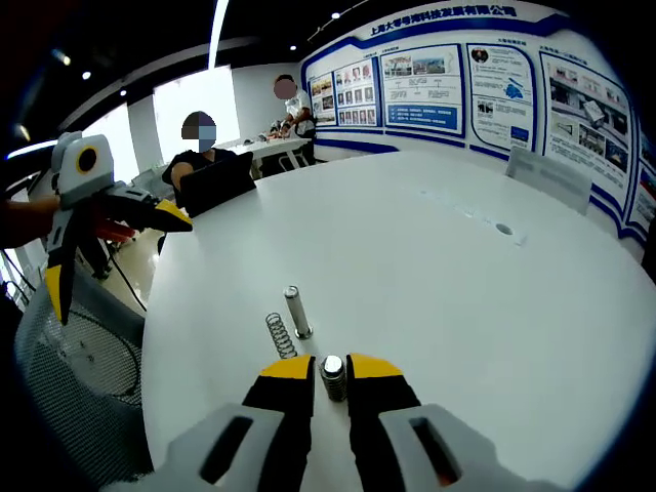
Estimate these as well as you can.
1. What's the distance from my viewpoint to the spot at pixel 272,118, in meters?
approximately 3.83 meters
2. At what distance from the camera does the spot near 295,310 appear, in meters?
approximately 0.17 meters
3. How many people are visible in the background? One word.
Two.
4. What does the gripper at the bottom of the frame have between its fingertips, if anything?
It has a small shiny metal cylindrical part between its yellow fingertips.
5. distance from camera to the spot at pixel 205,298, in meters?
approximately 0.24 meters
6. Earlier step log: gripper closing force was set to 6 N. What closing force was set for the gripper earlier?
The gripper closing force was set to 6 N.
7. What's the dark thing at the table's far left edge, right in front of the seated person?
It looks like an open black laptop.
